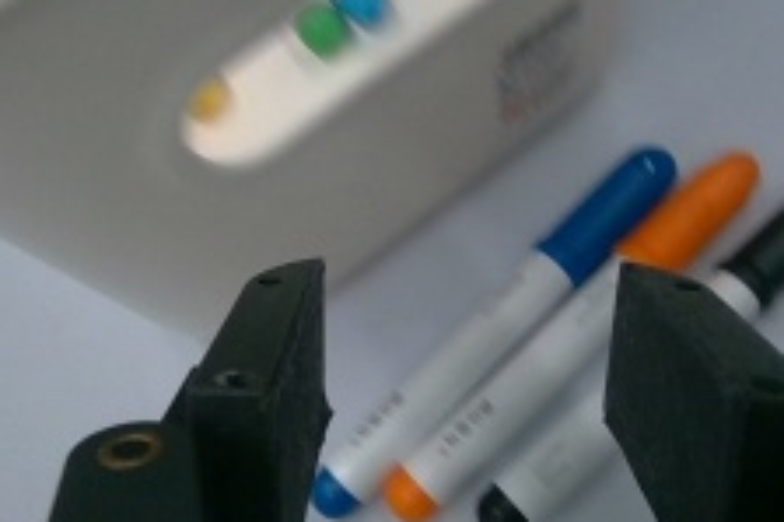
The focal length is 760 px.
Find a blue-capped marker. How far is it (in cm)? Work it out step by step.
Pixel: (495, 345)
Opposite edges: (319, 509), (668, 154)
Size in pixels = sqrt((668 - 319)^2 + (509 - 154)^2) = 498 px
Real size ≈ 13.5 cm
Distance = focal length * real size / size in pixels = 760 * 13.5 / 498 = 20.6 cm
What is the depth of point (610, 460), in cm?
19.8
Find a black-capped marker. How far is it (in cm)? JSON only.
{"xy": [778, 253], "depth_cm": 19.7}
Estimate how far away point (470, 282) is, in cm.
22.3
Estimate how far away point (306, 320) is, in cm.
9.3
